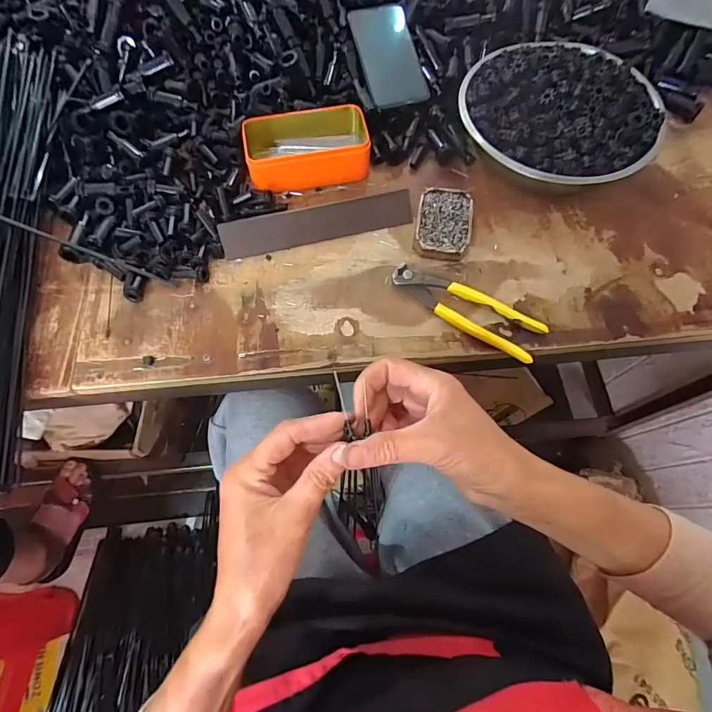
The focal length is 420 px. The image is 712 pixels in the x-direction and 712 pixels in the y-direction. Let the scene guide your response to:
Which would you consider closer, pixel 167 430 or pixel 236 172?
pixel 236 172

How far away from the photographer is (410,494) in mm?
463

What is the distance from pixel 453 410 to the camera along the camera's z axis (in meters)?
0.271

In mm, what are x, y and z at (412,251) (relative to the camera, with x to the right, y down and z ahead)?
(64, -119, 473)

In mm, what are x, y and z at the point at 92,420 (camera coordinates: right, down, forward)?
(-552, 135, 871)

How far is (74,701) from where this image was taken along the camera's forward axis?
0.871 metres

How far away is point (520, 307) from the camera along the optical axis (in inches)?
17.49

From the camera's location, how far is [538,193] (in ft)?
1.631

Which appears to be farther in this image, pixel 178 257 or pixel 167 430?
pixel 167 430

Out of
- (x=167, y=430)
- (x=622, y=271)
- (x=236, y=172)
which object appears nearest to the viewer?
(x=622, y=271)

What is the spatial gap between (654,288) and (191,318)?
1.620 feet

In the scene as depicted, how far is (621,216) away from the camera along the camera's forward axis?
0.481m

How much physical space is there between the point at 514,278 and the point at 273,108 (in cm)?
34.1

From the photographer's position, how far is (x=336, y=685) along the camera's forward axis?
382 mm

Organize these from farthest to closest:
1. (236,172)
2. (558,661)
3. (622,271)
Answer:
(236,172), (622,271), (558,661)

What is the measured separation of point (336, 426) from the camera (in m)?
0.282

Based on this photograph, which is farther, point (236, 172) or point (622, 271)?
point (236, 172)

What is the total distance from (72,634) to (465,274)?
1.140m

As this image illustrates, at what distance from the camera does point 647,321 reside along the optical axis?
42.8 cm

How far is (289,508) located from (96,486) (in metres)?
0.994

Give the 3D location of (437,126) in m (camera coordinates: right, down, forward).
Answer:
(0.102, -0.289, 0.524)

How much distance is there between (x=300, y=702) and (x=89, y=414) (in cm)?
73.2

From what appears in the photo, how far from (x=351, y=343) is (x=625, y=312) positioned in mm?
289
